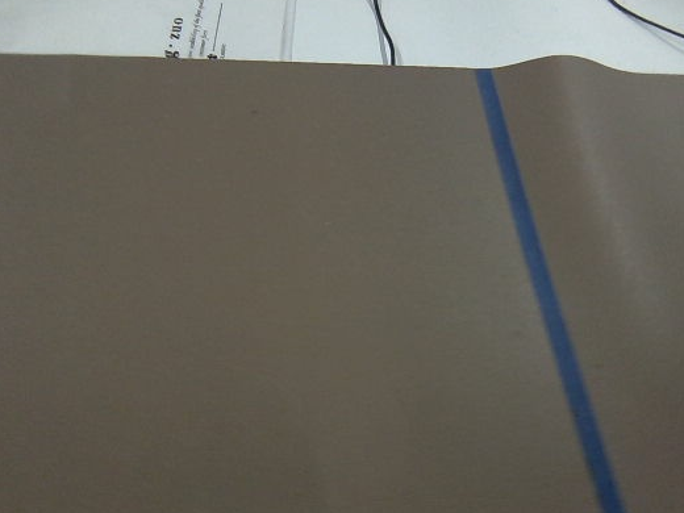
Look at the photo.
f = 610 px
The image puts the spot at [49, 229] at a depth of 280 mm.
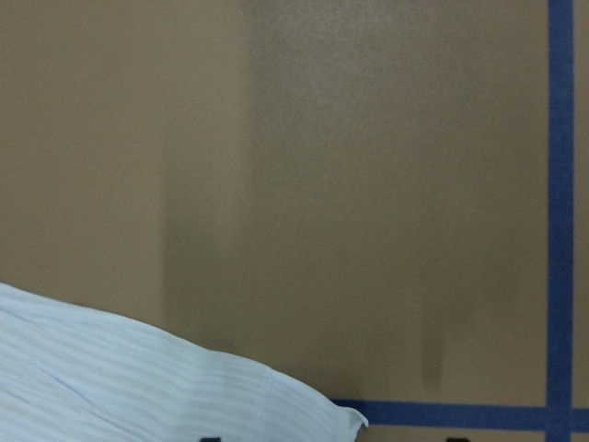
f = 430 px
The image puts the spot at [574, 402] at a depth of 170 mm.
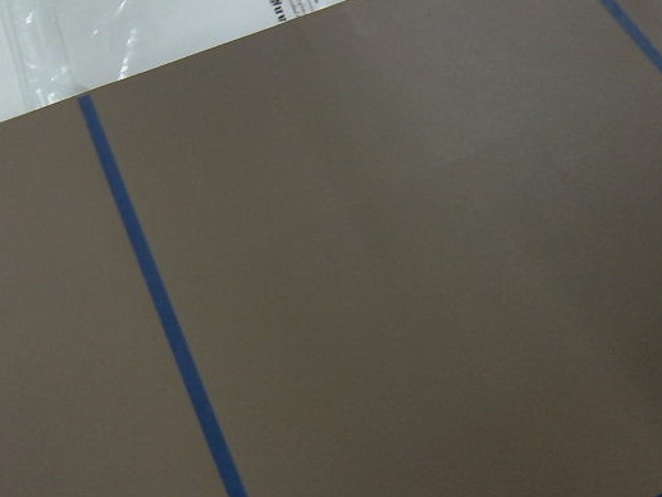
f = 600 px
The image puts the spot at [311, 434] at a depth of 339 mm.
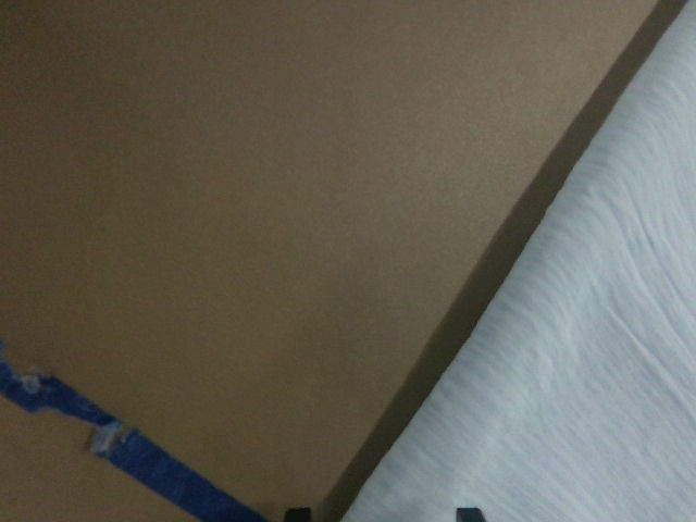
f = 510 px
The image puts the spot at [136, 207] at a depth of 133 mm.
